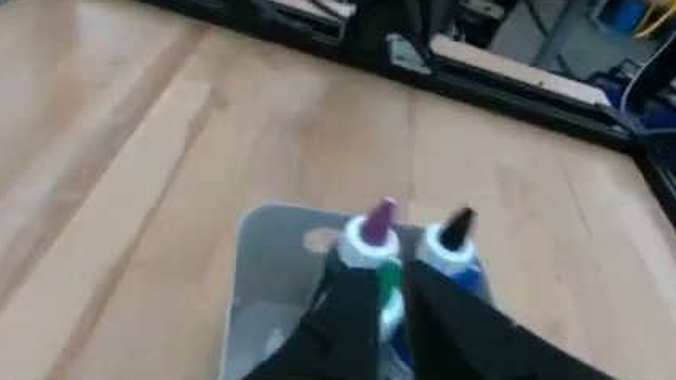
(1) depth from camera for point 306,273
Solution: 32 cm
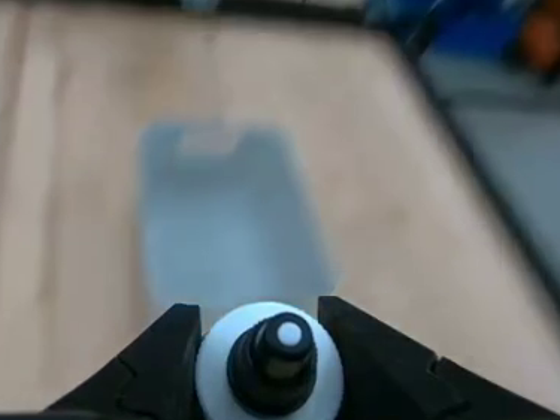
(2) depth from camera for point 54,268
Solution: 39 cm
